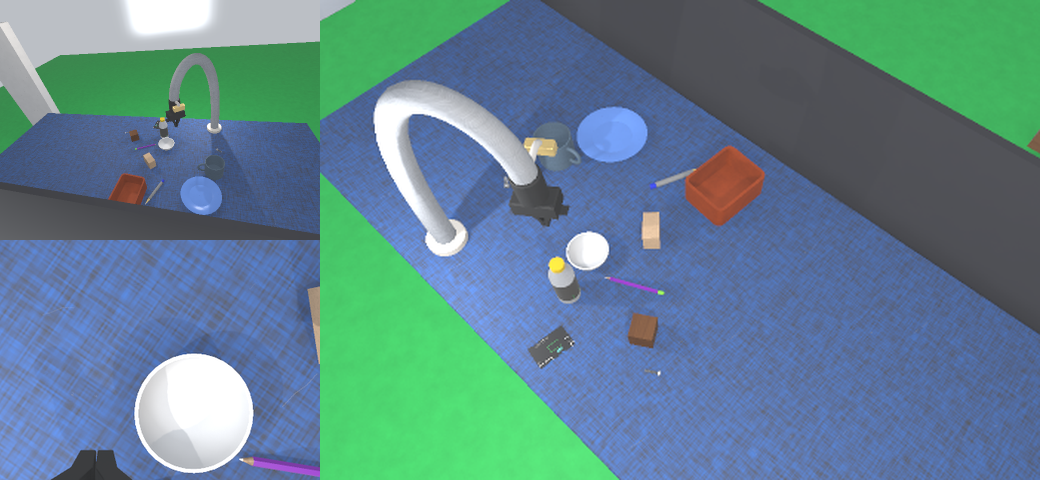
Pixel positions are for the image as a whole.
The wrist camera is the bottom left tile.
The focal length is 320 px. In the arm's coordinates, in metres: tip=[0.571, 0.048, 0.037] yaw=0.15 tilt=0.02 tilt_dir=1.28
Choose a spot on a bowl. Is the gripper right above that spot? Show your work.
Bowl: pixel (193, 413)
Spot straight below the gripper: (105, 402)
Gap right in the picture: about 0.078 m
Gap up in the picture: about -0.009 m
Picture right, in the arm's axes = (cos(yaw), sin(yaw)) = (cos(0.15), sin(0.15)) = (0.989, 0.149)
Picture up, in the arm's axes = (-sin(yaw), cos(yaw)) = (-0.149, 0.989)
Move = gap right * picture right + gap up * picture up = 0.078 * (0.989, 0.149) + (-0.009) * (-0.149, 0.989) = (0.078, 0.003) m
Target = tip + move = (0.571, 0.048) + (0.078, 0.003) = (0.649, 0.051) m
Length of the move = sqrt(0.078^2 + 0.003^2) = 0.078 m
Lined up (within 0.02 m)? 0.078 >= 0.02, so no
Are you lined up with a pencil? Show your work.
Pencil: pixel (286, 466)
Spot straight below the gripper: (105, 402)
Gap right in the picture: about 0.158 m
Gap up in the picture: about -0.054 m
Picture right, in the arm's axes = (cos(yaw), sin(yaw)) = (cos(0.15), sin(0.15)) = (0.989, 0.149)
Picture up, in the arm's axes = (-sin(yaw), cos(yaw)) = (-0.149, 0.989)
Move = gap right * picture right + gap up * picture up = 0.158 * (0.989, 0.149) + (-0.054) * (-0.149, 0.989) = (0.164, -0.030) m
Target = tip + move = (0.571, 0.048) + (0.164, -0.030) = (0.735, 0.018) m
Length of the move = sqrt(0.164^2 + (-0.030)^2) = 0.167 m
Lined up (within 0.02 m)? 0.167 >= 0.02, so no
